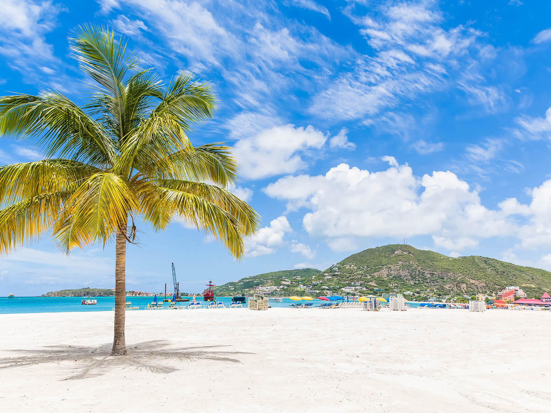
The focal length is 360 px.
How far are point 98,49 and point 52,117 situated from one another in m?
1.85

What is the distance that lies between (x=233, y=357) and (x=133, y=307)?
38759mm

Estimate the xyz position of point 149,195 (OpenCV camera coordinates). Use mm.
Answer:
(-2917, -244, 8238)

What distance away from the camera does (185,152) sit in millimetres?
8383

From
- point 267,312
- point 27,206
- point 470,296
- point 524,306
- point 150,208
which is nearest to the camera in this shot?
point 27,206

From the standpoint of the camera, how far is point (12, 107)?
296 inches

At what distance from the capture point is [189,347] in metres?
9.75

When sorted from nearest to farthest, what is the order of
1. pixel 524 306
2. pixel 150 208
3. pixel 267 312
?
pixel 150 208, pixel 267 312, pixel 524 306

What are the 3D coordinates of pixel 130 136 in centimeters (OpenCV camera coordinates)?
(-334, -162, 816)

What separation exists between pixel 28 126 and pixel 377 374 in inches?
355

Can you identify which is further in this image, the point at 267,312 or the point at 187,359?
the point at 267,312

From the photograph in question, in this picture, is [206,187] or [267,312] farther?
[267,312]

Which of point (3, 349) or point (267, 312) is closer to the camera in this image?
point (3, 349)

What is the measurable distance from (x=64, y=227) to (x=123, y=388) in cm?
400

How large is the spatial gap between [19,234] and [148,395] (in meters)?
4.81

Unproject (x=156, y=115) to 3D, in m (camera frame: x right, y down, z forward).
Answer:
(-2.52, -1.92, 7.56)

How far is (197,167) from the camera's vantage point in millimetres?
8961

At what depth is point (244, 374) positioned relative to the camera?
662 cm

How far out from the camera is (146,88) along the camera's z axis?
8.58 meters

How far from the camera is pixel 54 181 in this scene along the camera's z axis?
747cm

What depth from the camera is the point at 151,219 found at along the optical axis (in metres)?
9.92

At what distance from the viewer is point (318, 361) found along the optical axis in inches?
322

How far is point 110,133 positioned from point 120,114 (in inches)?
22.4
